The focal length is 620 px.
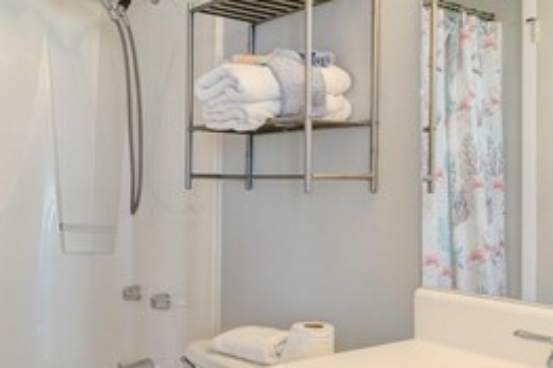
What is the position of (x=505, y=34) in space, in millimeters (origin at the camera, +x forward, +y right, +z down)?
(1216, 435, -286)

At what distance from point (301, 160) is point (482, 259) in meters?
0.55

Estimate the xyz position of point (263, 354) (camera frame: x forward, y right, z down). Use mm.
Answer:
(1417, -32, 387)

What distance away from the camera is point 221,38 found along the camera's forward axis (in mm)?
1880

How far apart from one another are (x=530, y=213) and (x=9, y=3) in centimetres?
195

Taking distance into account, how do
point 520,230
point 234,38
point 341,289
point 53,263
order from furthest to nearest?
1. point 53,263
2. point 234,38
3. point 341,289
4. point 520,230

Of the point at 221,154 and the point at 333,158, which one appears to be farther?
the point at 221,154

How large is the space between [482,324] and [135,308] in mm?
1455

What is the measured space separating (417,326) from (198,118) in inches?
30.2

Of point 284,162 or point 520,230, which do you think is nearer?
point 520,230

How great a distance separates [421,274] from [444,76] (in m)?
0.41

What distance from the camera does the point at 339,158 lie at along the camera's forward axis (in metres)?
1.52

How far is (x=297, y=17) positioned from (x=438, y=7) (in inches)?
17.4

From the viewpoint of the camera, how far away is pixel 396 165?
1392mm

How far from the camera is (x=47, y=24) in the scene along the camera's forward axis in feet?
7.69

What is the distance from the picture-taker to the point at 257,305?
1.76 meters

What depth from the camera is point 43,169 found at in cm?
235

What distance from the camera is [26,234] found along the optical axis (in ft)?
7.55

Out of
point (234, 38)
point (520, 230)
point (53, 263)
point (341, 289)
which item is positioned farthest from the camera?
point (53, 263)

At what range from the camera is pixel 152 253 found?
222 centimetres

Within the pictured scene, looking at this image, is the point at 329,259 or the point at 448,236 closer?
the point at 448,236

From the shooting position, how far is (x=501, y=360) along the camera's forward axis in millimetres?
1145

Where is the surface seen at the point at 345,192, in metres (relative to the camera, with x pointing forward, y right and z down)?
(1.51, 0.16, 0.02)
